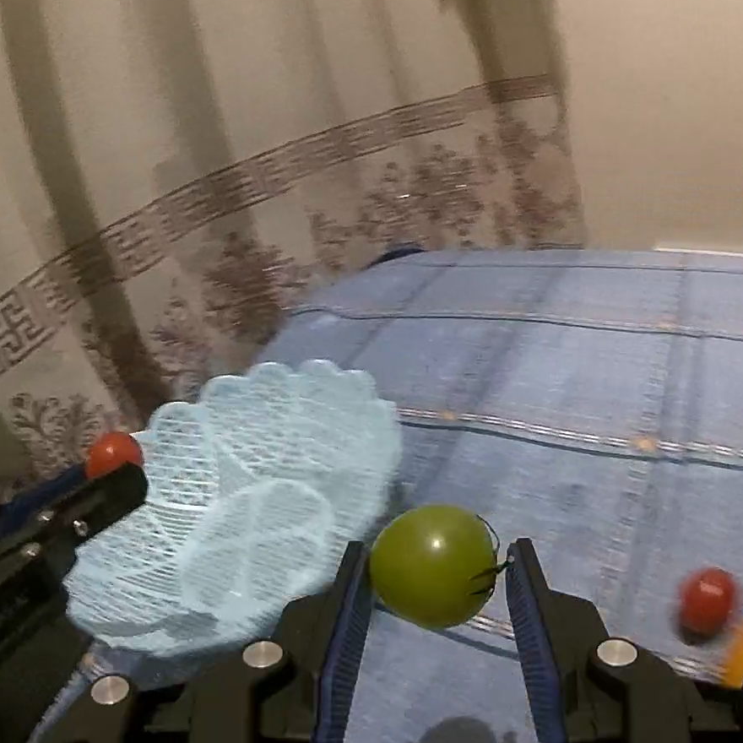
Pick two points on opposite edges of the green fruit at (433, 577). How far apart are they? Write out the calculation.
Actual size ≈ 2.8 cm
Edges: (426, 506), (439, 628)
Size in pixels = √((439 − 426)² + (628 − 506)²) = 123 px
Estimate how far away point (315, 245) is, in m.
0.570
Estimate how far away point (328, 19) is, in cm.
50.7
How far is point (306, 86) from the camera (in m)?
0.523
